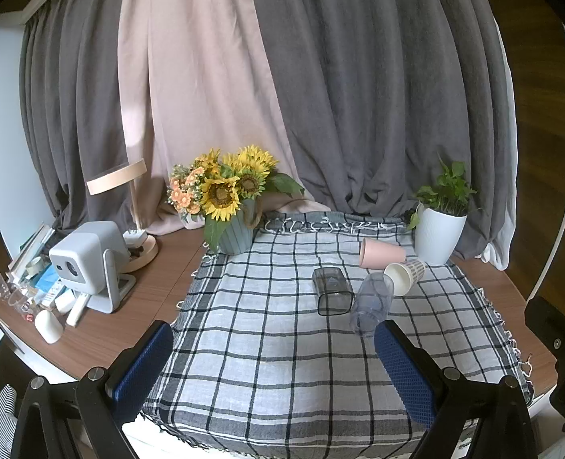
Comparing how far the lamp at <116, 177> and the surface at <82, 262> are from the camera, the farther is the lamp at <116, 177>.
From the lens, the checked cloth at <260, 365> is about 353 mm away.
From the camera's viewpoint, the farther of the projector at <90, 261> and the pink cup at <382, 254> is the pink cup.
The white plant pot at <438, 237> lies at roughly 519 mm from the camera.
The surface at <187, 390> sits 305 mm from the camera.
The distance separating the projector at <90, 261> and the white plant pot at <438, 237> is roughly 790 mm.
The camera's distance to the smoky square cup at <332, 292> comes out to 503 mm.
